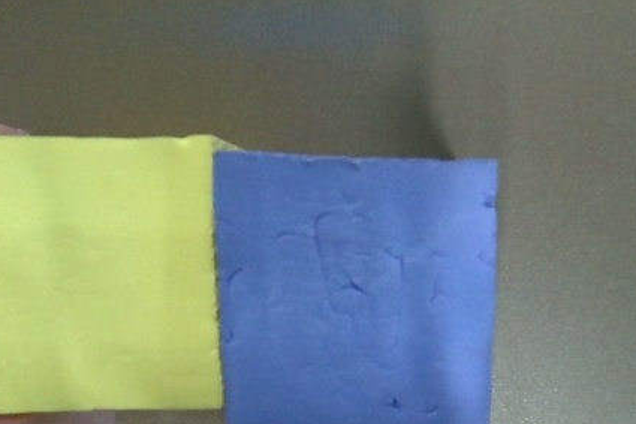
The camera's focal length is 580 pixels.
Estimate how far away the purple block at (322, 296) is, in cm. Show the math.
Physical size: about 5.8 cm
Endpoints: (220, 294), (495, 301)
Size in pixels = sqrt((495 - 220)^2 + (301 - 294)^2) = 275 px
Depth = focal length * physical size / size in pixels = 580 * 5.8 / 275 = 12.2 cm
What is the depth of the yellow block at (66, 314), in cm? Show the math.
Physical size: about 5.7 cm
Endpoints: (65, 139), (67, 410)
Size in pixels = sqrt((67 - 65)^2 + (410 - 139)^2) = 271 px
Depth = focal length * physical size / size in pixels = 580 * 5.7 / 271 = 12.2 cm
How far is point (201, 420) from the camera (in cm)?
18.8
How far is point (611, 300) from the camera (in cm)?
18.5
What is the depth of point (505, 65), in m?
0.174
